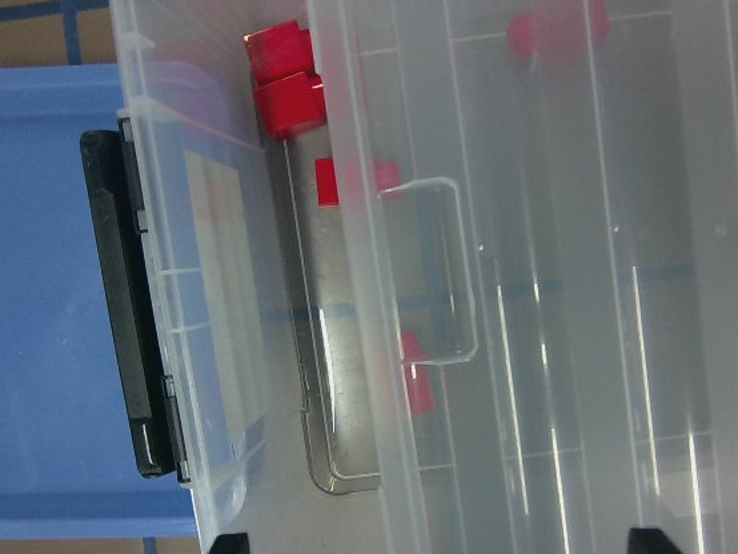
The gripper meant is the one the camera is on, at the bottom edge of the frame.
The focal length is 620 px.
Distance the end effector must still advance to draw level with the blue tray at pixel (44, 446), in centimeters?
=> ~30.1 centimeters
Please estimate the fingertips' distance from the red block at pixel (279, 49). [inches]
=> ~13.5 inches
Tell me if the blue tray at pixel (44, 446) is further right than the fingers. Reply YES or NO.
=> NO
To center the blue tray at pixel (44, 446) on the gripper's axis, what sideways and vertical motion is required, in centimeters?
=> left: 27.6 centimeters; down: 7.2 centimeters
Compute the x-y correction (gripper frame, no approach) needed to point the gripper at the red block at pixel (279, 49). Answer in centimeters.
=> left: 8.4 centimeters; up: 20.5 centimeters
